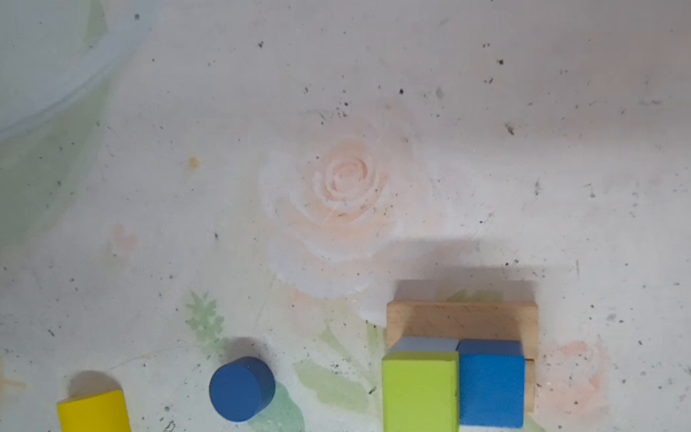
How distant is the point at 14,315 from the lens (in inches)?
12.30

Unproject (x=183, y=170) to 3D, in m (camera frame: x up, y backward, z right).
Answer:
(0.020, -0.278, -0.084)

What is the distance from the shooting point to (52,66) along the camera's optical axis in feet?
1.010

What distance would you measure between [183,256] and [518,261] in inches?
7.28

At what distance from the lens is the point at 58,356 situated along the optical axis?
30.2 cm

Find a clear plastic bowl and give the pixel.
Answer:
(126, 48)

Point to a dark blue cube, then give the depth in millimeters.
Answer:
[490,383], 173 millimeters

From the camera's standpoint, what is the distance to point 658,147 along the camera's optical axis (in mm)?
193

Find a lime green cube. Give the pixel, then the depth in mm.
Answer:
(419,393), 169 mm

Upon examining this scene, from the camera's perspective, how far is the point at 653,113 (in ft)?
0.638

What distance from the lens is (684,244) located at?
185mm

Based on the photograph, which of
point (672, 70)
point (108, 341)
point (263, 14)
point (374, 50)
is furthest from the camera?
point (108, 341)

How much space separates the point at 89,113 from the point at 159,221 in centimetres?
6.8

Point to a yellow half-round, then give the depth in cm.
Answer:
(93, 423), 27.5 cm

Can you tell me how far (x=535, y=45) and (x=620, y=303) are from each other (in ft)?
0.414

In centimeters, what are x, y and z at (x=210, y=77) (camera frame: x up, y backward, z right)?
(6.6, -27.5, -6.7)

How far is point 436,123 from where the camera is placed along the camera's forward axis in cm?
23.1

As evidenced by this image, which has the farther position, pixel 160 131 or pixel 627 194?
pixel 160 131

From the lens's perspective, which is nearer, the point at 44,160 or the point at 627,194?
the point at 627,194

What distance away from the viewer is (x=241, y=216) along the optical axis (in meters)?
0.265

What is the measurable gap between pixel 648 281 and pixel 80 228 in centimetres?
31.3
